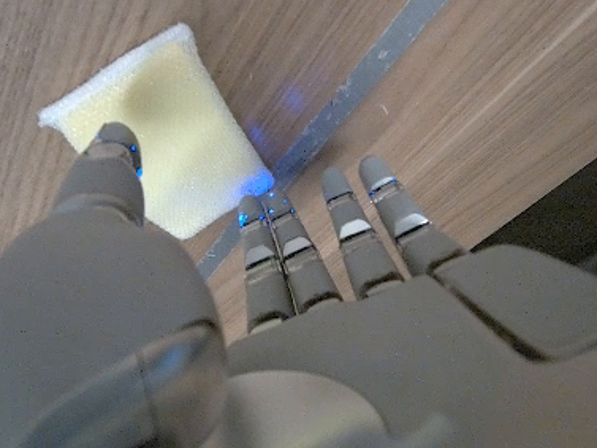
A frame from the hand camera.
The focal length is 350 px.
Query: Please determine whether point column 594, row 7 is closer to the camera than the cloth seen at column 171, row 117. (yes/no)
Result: No.
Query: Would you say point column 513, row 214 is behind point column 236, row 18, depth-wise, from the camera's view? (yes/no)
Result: Yes.
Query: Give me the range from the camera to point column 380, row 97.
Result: Roughly 22.1 centimeters.
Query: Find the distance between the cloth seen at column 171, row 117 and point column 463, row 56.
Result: Roughly 17.5 centimeters.
